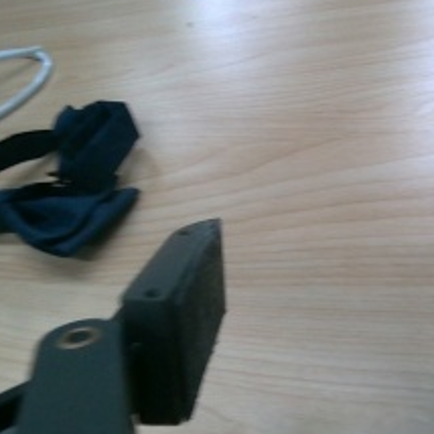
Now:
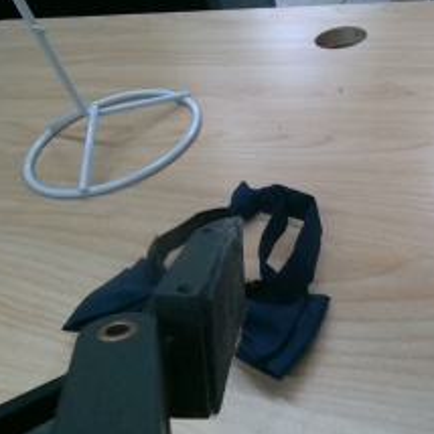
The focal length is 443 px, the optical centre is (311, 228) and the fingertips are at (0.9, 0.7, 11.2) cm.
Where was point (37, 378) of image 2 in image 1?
out of view
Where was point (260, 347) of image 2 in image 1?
[51, 232]
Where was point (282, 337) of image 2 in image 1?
[76, 222]
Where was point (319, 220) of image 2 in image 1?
[133, 123]
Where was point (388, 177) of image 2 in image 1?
[218, 88]
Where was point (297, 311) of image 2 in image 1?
[97, 200]
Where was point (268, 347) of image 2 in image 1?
[60, 231]
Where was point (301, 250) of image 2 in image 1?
[101, 145]
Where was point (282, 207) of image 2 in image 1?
[98, 117]
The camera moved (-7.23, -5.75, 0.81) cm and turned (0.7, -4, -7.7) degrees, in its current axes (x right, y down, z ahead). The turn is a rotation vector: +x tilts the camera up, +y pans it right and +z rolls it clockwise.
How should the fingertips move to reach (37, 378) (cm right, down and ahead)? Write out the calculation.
Match in image 1: out of view, so can't triangulate
Estimated depth ≈ 20.3 cm
Right of the camera = (x − centre x) × depth ÷ focal length = (37 − 311) × 20.3 ÷ 443 = -12.6 cm
Down from the camera = (y − centre y) × depth ÷ focal length = (378 − 228) × 20.3 ÷ 443 = 6.9 cm
Offset = (right, down, depth) − fingertips = (-12.6, 6.9, 20.3) − (0.9, 0.7, 11.2) = (-13.5, 6.2, 9.1) cm
If I closed now, would that point be between the fingertips? no
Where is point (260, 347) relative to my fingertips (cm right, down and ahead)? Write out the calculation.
Match in image 1: (51, 232)
Lens distortion: small
Corrected for the turn = (51, 232) rotated by (-0.7, 4, 7.7) degrees = (92, 206)
Parallax in x = 92 − 260 = -168 px
Pixels from centre = 92 − 311 = -219 px
Depth = (focal length × move right − pixels from centre × move ahead) ÷ parallax = (443 × (-7.23) − (-219) × 0.81) ÷ (-168) = (-3202.89 − (-177.39)) ÷ (-168) = -3025.5 ÷ (-168) = 18.0 cm
Right of the camera = (x − centre x) × depth ÷ focal length = (260 − 311) × 18.0 ÷ 443 = -2.1 cm
Down from the camera = (y − centre y) × depth ÷ focal length = (347 − 228) × 18.0 ÷ 443 = 4.8 cm
Offset = (right, down, depth) − fingertips = (-2.1, 4.8, 18.0) − (0.9, 0.7, 11.2) = (-3.0, 4.1, 6.8) cm
If I closed now, would that point be between the fingertips? no
